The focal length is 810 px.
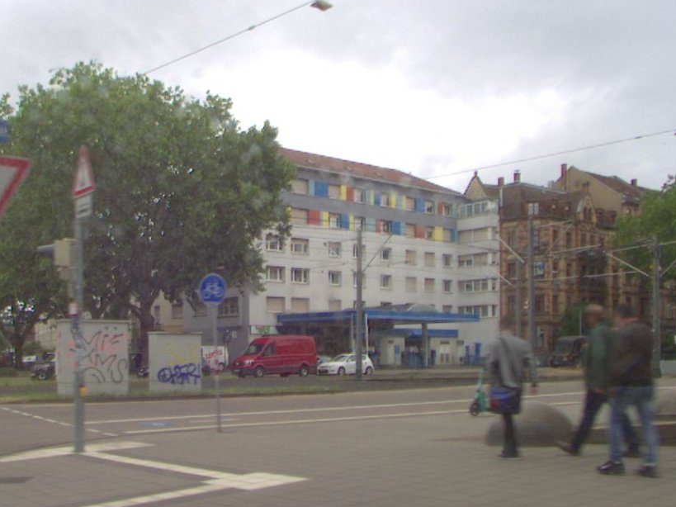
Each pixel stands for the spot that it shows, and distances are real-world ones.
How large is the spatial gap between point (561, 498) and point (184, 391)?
17.4 m

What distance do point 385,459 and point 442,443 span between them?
263 cm

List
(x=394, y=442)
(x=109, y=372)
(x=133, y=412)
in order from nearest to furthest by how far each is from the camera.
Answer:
1. (x=394, y=442)
2. (x=133, y=412)
3. (x=109, y=372)

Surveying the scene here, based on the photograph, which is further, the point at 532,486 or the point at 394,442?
the point at 394,442

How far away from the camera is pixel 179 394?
23379mm

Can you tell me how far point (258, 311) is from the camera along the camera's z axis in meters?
76.0

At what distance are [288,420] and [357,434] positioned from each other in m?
4.05

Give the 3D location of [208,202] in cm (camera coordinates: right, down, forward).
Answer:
(-808, -308, 5030)

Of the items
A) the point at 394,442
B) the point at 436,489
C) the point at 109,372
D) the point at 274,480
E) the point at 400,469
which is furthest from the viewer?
the point at 109,372

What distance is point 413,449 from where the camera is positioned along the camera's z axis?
39.2 feet

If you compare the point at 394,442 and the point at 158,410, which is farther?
the point at 158,410

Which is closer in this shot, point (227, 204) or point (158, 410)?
point (158, 410)

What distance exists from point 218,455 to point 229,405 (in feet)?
34.6

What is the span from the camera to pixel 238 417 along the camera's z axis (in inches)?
736

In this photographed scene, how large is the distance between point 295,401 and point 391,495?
1594 cm

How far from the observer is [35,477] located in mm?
9393

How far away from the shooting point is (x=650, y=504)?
737cm

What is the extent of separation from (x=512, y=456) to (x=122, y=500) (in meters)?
4.90

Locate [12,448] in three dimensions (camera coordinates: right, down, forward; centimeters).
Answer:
(-522, 299, 1221)

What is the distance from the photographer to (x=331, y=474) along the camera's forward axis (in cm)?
937

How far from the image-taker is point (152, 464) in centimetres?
1043

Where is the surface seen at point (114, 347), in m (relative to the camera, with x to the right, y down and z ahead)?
(-6.38, 2.52, 22.49)

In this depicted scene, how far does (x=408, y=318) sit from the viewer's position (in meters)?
74.0
